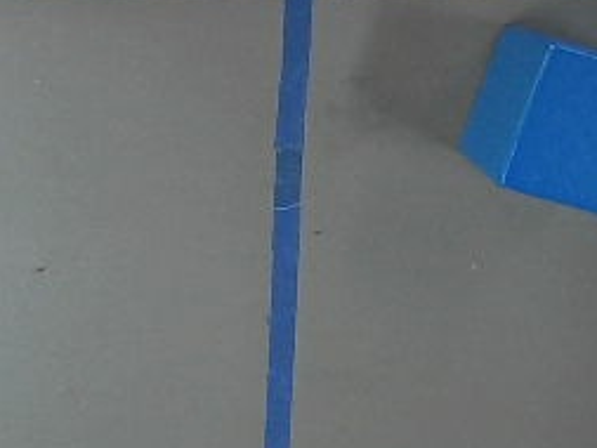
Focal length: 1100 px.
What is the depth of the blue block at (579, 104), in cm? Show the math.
True span ≈ 4.8 cm
Edge pixels: (550, 198), (596, 52)
Span in the image = √((596 - 550)² + (198 - 52)²) = 153 px
Distance from the camera = focal length × true span / span in the image = 1100 × 4.8 / 153 = 34.5 cm
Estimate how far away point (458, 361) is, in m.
0.428
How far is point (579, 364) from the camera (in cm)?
42.8
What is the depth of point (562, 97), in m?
0.347
